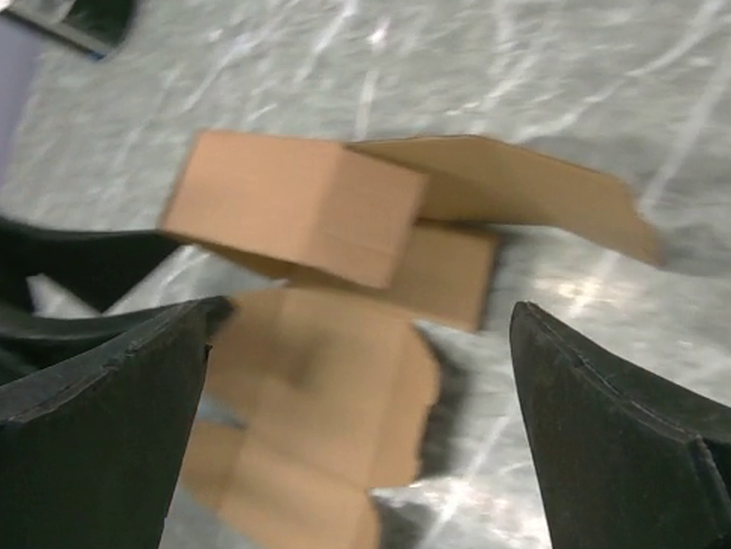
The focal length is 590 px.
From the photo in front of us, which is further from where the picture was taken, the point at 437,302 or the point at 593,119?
the point at 437,302

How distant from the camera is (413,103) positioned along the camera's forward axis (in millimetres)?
369

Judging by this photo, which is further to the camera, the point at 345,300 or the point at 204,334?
the point at 345,300

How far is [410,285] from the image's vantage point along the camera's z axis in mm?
349

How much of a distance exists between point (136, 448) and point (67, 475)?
23 millimetres

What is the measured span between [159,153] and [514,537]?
0.41 meters

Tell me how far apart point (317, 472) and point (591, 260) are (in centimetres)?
20.3

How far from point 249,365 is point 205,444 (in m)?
0.06

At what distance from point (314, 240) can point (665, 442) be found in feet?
0.66

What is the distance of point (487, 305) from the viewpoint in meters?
0.32

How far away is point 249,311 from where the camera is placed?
0.42 meters

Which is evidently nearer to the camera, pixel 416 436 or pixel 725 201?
pixel 725 201

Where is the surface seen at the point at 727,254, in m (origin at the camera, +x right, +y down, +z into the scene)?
(0.161, -0.009, 0.259)

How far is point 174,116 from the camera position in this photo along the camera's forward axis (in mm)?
512

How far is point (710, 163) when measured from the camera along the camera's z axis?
0.27 m

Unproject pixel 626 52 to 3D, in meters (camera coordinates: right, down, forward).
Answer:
(0.135, -0.115, 0.298)

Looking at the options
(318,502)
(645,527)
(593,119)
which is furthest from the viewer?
(318,502)

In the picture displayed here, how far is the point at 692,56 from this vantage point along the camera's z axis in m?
0.28

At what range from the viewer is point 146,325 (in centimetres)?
12.6

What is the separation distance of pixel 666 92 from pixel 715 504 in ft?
0.91

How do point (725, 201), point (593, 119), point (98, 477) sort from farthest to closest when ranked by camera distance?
point (593, 119) > point (725, 201) > point (98, 477)

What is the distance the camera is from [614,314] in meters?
0.28

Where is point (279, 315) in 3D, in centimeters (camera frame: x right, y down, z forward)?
(-5.8, 2.8, 40.3)
